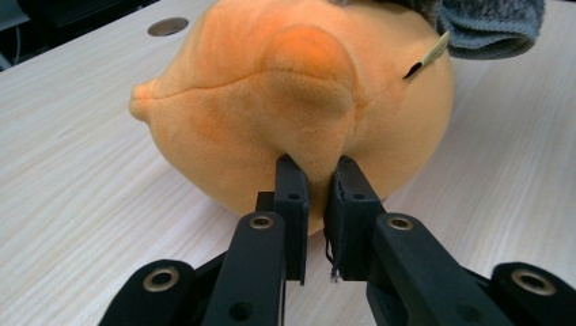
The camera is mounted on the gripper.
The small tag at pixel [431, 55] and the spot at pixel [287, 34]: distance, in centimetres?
6 centimetres
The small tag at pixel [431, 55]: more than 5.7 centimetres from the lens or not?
yes
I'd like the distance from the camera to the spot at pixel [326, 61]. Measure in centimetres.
10 centimetres
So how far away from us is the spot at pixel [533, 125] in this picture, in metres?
0.20 metres
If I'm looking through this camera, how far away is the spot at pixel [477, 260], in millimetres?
147 millimetres
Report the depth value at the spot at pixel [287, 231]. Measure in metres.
0.08 metres
